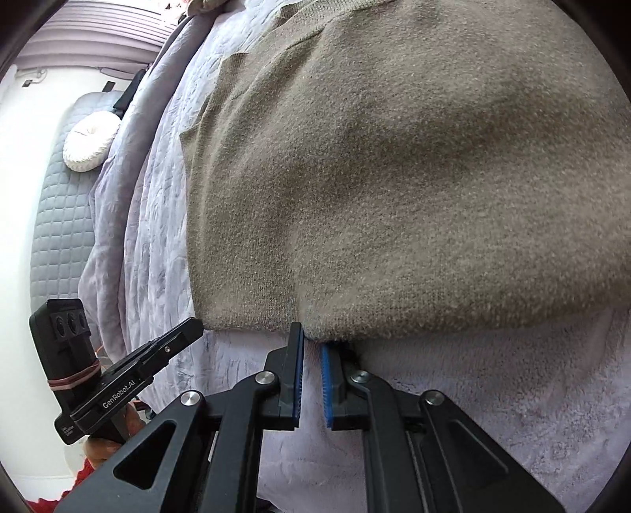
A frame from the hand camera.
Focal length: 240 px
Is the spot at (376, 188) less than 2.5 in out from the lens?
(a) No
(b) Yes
a
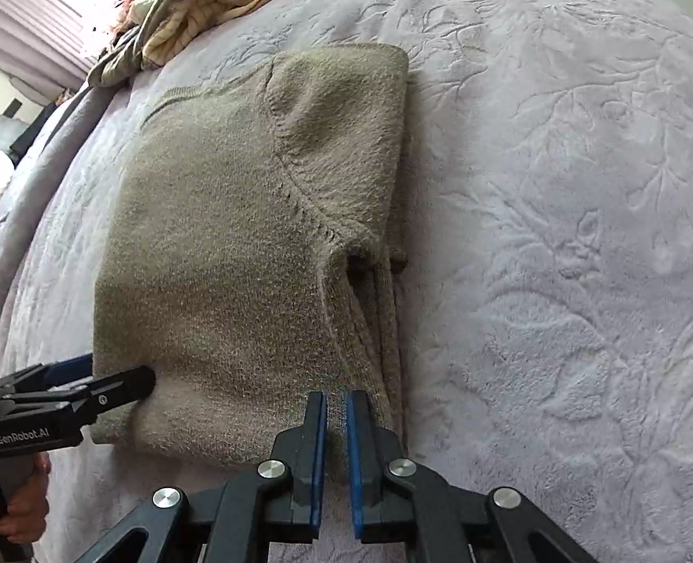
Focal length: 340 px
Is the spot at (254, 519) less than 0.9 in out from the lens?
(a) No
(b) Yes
a
